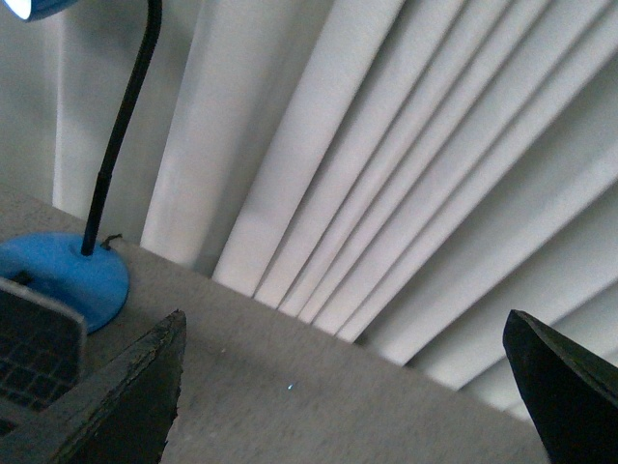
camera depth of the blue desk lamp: 40.0 centimetres
